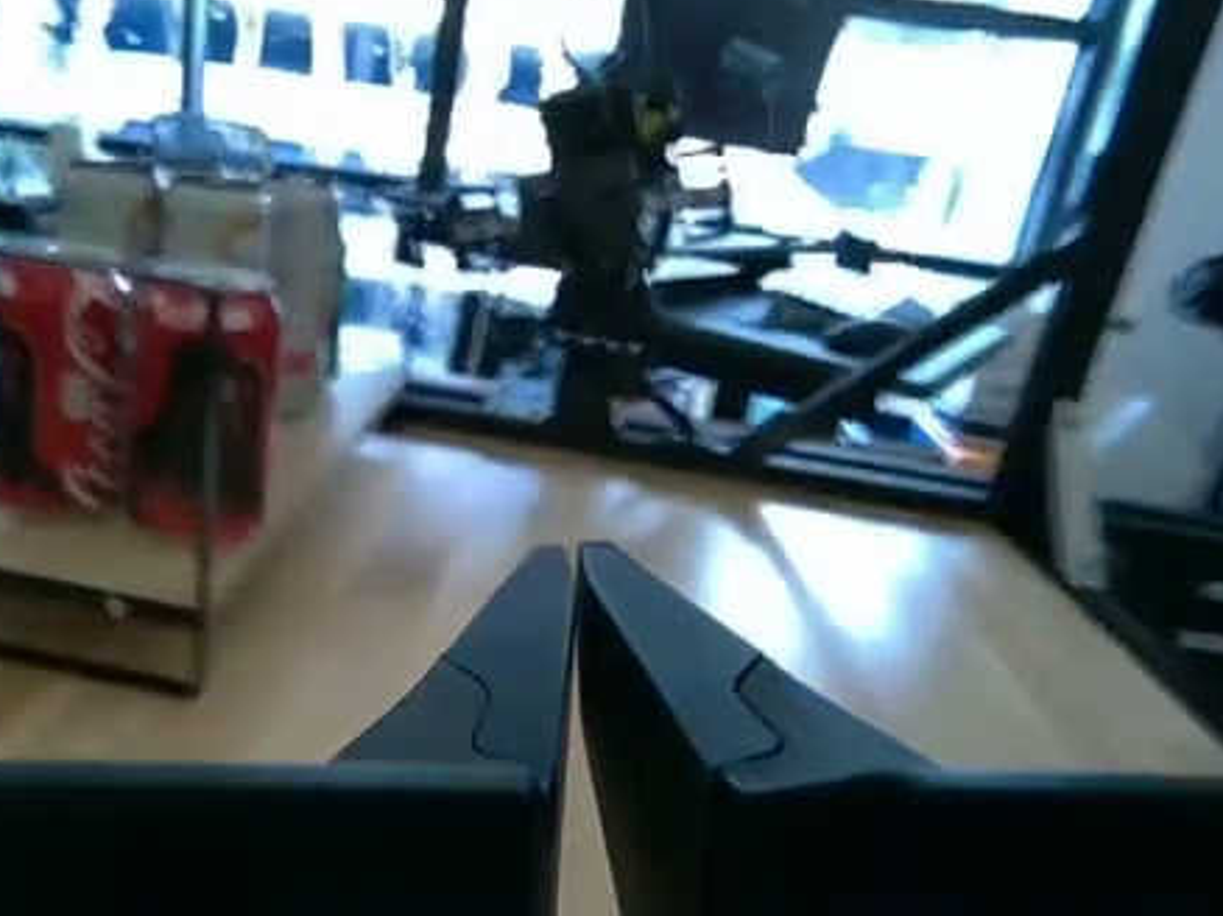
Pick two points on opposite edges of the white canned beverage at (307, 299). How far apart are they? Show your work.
Actual size ≈ 15.1 cm
Opposite edges: (307, 180), (307, 409)
Size in the image = 409 - 180 = 229 px
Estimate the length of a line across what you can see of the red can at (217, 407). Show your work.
Actual size ≈ 5.9 cm
Opposite edges: (134, 404), (271, 409)
Size in the image = sqrt((271 - 134)^2 + (409 - 404)^2) = 137 px
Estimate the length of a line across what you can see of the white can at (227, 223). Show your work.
Actual size ≈ 5.4 cm
Opposite edges: (163, 218), (268, 227)
Size in the image = sqrt((268 - 163)^2 + (227 - 218)^2) = 105 px
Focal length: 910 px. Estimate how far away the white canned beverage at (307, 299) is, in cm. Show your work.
Distance from the camera = focal length * actual size / size in the image = 910 * 15.1 / 229 = 60.0 cm
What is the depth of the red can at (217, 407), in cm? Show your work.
Distance from the camera = focal length * actual size / size in the image = 910 * 5.9 / 137 = 39.2 cm
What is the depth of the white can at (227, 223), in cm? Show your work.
Distance from the camera = focal length * actual size / size in the image = 910 * 5.4 / 105 = 46.8 cm
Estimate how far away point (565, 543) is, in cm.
58.4
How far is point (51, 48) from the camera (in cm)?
271.7
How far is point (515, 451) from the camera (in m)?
0.74
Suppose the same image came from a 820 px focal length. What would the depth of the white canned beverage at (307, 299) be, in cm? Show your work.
Distance from the camera = focal length * actual size / size in the image = 820 * 15.1 / 229 = 54.1 cm
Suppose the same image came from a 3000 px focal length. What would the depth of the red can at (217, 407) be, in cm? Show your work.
Distance from the camera = focal length * actual size / size in the image = 3000 * 5.9 / 137 = 129.2 cm
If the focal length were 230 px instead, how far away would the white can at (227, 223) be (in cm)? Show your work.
Distance from the camera = focal length * actual size / size in the image = 230 * 5.4 / 105 = 11.8 cm
